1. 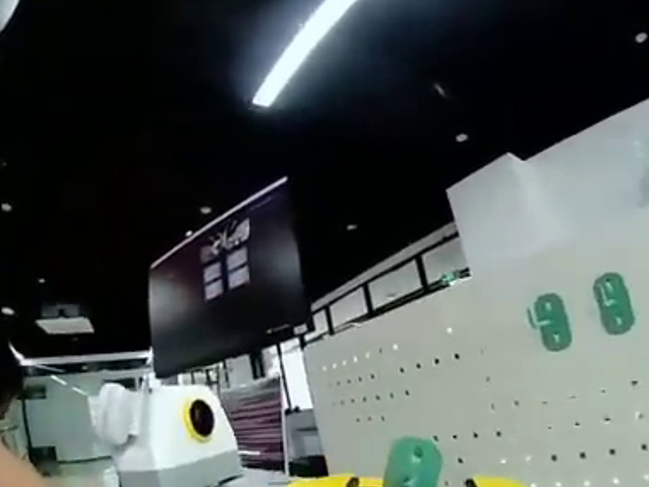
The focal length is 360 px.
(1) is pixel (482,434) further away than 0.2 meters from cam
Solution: Yes
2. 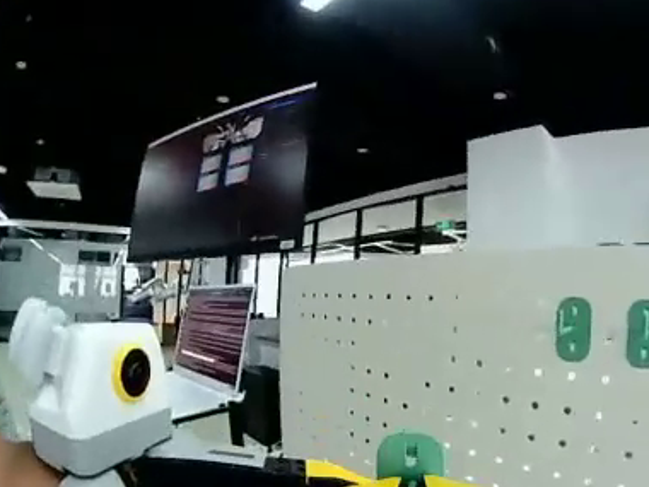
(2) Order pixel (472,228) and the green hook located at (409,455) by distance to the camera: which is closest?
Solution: the green hook located at (409,455)
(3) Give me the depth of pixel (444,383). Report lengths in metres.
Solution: Roughly 0.27 meters from the viewpoint.
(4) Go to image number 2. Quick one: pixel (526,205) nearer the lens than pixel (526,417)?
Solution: No
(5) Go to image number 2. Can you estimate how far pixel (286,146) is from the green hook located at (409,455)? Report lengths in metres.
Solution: About 0.66 meters apart.
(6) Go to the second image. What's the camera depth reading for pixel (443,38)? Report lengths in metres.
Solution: I'd estimate 2.09 meters.
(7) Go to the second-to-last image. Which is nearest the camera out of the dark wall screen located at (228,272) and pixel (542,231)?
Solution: The dark wall screen located at (228,272).
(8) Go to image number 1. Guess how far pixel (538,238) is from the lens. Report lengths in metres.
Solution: 2.35 meters, roughly.
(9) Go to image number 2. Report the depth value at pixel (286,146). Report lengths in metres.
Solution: Roughly 0.70 meters.
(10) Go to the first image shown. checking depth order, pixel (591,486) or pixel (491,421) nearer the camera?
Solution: That would be pixel (591,486).
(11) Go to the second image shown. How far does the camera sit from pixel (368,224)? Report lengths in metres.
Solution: It's 4.76 meters away.
